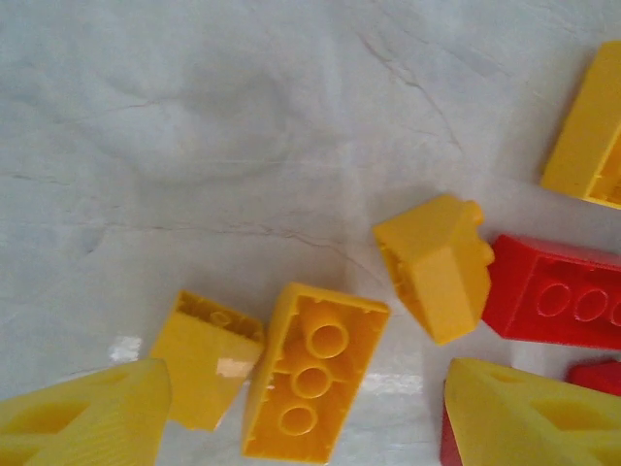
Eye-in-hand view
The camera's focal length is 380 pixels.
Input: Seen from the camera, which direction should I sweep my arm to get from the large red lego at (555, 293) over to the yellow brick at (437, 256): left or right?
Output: Left
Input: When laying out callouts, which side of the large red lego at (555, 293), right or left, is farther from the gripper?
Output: Right
